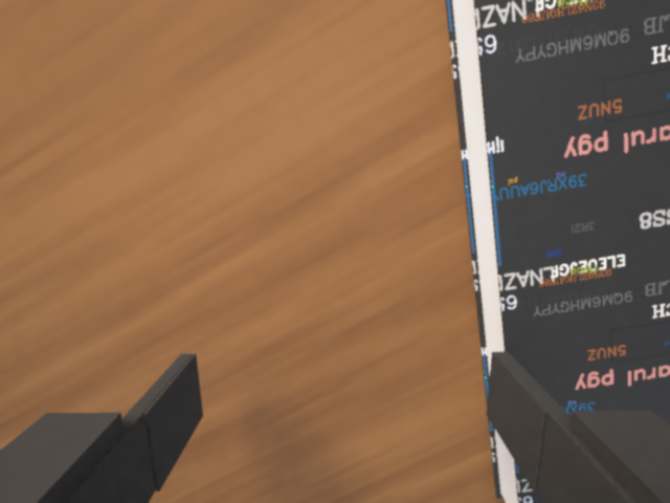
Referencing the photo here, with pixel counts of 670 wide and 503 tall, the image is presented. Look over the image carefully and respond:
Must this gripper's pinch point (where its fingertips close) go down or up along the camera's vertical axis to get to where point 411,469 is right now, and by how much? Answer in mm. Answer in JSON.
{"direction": "down", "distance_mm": 39}

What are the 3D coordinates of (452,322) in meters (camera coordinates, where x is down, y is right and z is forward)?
(0.022, 0.037, 0.106)

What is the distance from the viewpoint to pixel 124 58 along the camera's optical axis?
0.092 m

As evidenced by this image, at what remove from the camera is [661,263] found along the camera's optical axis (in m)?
0.084

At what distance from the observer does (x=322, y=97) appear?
9.4 cm

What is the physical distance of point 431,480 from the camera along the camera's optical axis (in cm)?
11.7

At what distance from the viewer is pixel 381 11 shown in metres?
0.090

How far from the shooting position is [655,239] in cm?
8.3

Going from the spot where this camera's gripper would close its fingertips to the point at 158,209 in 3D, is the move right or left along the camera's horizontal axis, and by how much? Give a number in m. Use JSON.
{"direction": "left", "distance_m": 0.054}

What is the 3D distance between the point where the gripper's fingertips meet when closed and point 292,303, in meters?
0.029

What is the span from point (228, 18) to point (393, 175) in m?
0.061

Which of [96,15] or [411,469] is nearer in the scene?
[96,15]

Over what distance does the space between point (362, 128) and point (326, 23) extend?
29mm

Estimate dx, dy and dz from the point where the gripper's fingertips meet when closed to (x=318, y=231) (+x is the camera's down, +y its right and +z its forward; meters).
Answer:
(-0.041, -0.007, 0.011)

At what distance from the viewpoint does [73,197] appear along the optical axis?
100 millimetres

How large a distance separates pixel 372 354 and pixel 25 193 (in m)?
0.115

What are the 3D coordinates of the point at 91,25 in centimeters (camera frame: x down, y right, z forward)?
(-6.1, -6.6, 9.1)

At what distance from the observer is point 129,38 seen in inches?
3.60

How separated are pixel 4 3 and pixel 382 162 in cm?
11.0

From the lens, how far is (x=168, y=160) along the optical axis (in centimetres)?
9.7

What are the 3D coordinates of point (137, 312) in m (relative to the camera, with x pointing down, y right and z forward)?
(0.019, -0.062, 0.106)
